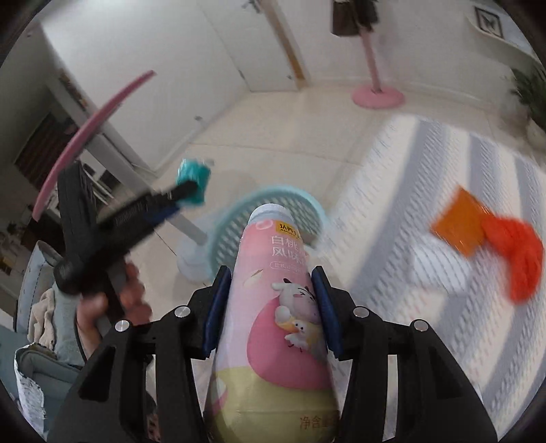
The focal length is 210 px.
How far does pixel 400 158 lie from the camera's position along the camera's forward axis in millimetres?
299

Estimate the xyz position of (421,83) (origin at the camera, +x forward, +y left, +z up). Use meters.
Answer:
(0.940, -1.022, 0.953)

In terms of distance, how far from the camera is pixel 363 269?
0.237 m

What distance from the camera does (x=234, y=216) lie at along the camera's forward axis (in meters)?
0.505

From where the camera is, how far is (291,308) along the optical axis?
80mm

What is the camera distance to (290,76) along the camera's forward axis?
5.029ft

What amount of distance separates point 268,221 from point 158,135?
1985mm

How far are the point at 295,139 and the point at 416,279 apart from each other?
110.3cm

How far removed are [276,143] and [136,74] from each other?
144.5cm

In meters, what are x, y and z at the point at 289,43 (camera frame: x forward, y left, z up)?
(1.277, -0.137, 1.481)

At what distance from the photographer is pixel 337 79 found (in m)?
1.376

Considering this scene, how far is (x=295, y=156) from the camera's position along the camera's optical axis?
1.065 meters

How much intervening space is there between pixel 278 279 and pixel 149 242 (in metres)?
1.378

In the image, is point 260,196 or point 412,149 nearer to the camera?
point 412,149

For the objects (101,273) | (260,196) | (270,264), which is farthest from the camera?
(260,196)

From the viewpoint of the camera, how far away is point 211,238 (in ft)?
1.539

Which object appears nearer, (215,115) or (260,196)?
(260,196)
